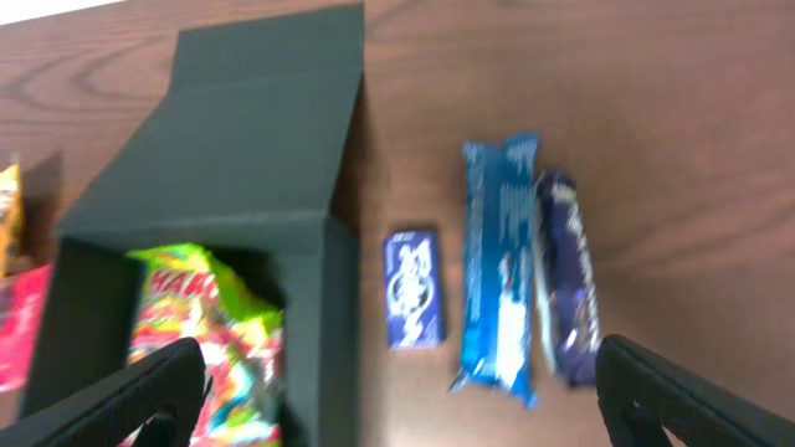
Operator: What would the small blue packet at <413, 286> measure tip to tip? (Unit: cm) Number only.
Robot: 8
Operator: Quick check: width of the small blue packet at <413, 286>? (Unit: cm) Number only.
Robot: 4
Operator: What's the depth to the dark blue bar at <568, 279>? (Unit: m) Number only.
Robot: 0.26
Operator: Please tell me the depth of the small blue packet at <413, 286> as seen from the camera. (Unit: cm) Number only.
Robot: 28
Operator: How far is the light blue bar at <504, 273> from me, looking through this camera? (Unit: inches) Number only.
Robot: 10
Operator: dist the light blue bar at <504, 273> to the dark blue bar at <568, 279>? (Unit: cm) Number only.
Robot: 5
